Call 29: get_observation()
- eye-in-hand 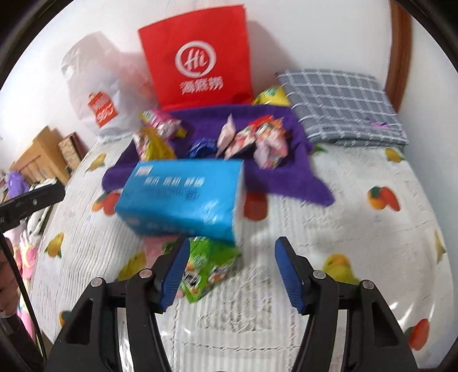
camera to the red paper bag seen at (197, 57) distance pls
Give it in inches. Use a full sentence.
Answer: From where the picture was taken, the red paper bag seen at (197, 57) is about 10.9 inches away.
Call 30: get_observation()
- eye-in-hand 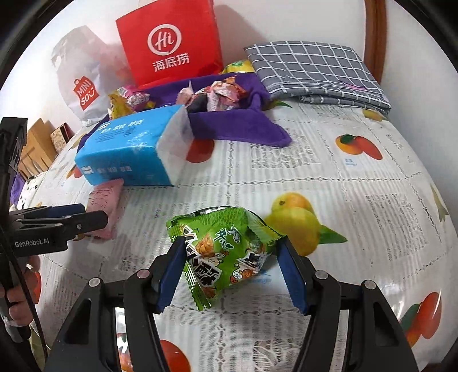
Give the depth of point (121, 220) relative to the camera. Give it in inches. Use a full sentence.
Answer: From the lens, point (121, 220) is about 6.5 inches away.
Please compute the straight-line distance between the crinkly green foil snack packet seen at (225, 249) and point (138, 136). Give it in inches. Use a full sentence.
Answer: Between the crinkly green foil snack packet seen at (225, 249) and point (138, 136), the distance is 5.5 inches.
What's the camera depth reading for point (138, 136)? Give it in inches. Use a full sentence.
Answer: The camera is separated from point (138, 136) by 6.1 inches.
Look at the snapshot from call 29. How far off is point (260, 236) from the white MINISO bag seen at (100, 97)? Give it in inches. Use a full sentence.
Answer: The real-world distance between the white MINISO bag seen at (100, 97) and point (260, 236) is approximately 18.7 inches.
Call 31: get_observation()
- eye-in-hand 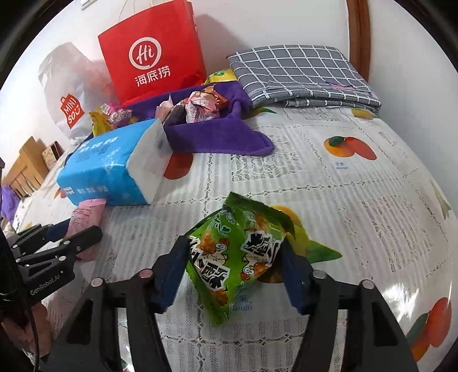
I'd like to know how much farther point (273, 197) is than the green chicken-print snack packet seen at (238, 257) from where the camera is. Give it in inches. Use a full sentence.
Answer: The depth gap between the green chicken-print snack packet seen at (238, 257) and the farther point (273, 197) is 2.6 inches.
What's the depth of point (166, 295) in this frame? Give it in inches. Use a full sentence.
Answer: The distance from the camera to point (166, 295) comes out to 2.6 inches.
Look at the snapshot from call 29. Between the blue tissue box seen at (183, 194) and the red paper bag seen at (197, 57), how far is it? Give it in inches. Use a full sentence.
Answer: The distance from the red paper bag seen at (197, 57) to the blue tissue box seen at (183, 194) is 11.8 inches.
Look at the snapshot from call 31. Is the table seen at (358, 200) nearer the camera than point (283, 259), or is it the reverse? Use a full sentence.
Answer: Of the two, the table seen at (358, 200) and point (283, 259), the one nearest the camera is point (283, 259).
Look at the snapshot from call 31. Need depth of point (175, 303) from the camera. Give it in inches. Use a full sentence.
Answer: The scene depth at point (175, 303) is 4.0 inches.
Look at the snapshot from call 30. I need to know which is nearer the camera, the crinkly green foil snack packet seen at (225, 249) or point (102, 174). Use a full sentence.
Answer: Out of the crinkly green foil snack packet seen at (225, 249) and point (102, 174), closest to the camera is the crinkly green foil snack packet seen at (225, 249).
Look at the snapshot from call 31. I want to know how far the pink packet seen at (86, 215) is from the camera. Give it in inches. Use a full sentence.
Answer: In camera coordinates, the pink packet seen at (86, 215) has a depth of 5.8 inches.
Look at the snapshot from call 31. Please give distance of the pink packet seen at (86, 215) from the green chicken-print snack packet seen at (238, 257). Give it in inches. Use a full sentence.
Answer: The 3D distance between the pink packet seen at (86, 215) and the green chicken-print snack packet seen at (238, 257) comes to 7.0 inches.
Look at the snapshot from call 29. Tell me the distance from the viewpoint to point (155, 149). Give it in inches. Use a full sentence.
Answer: The scene depth at point (155, 149) is 9.9 inches.
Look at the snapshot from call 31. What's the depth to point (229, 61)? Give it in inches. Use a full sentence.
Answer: Seen from the camera, point (229, 61) lies at a depth of 13.4 inches.
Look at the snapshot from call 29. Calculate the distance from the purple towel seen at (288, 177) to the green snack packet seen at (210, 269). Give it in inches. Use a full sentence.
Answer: The actual distance between the purple towel seen at (288, 177) and the green snack packet seen at (210, 269) is close to 5.8 inches.
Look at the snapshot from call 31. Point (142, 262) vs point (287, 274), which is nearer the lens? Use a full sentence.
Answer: In the comparison between point (142, 262) and point (287, 274), the closer to the camera is point (287, 274).
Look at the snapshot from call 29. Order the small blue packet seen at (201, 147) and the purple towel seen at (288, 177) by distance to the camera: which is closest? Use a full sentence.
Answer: Depth-wise, of the small blue packet seen at (201, 147) and the purple towel seen at (288, 177), the nearer is the purple towel.
